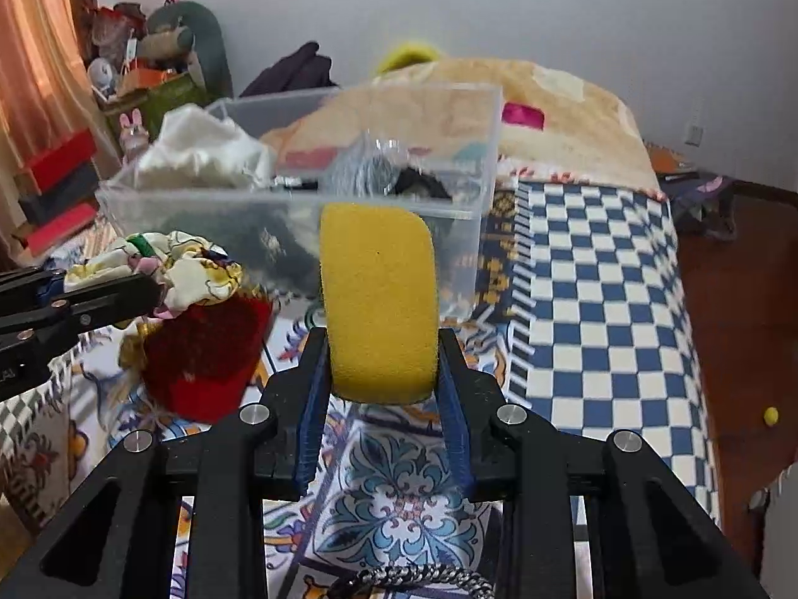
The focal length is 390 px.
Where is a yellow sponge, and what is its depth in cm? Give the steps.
Pixel: (376, 295)
Edge pixels: (376, 205), (384, 405)
Span in the image = sqrt((384 - 376)^2 + (405 - 205)^2) = 200 px
Actual span ≈ 6.4 cm
Depth = focal length * actual span / span in the image = 390 * 6.4 / 200 = 12.5 cm
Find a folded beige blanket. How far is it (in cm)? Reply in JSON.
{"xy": [565, 112], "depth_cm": 67.9}
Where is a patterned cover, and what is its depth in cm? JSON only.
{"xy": [402, 490], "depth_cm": 13.5}
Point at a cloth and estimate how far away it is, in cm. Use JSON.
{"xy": [193, 270], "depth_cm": 16.9}
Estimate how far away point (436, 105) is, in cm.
28.0
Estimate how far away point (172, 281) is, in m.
0.16
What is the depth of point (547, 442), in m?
0.07
